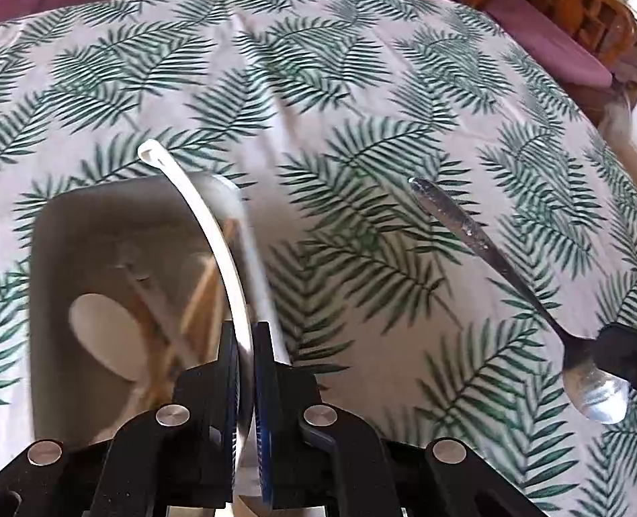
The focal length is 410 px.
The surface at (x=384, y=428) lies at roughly 230 mm from the camera.
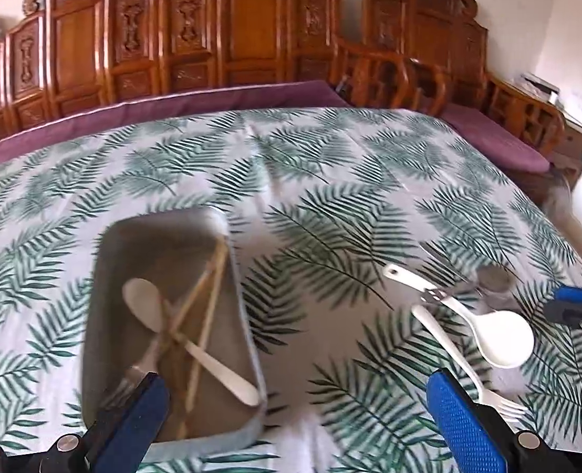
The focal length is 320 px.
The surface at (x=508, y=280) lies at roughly 325 mm from the camera.
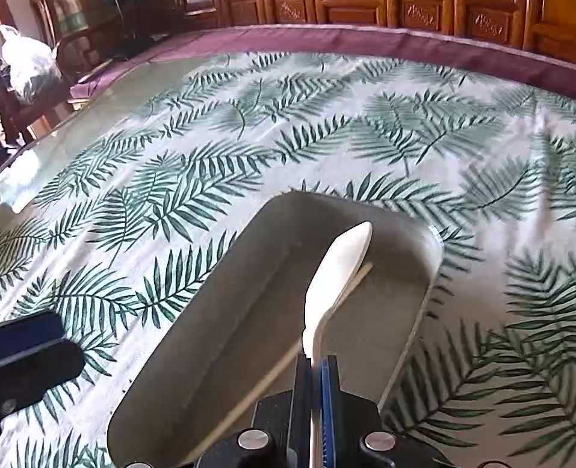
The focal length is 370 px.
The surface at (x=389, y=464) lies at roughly 66 mm from the camera.
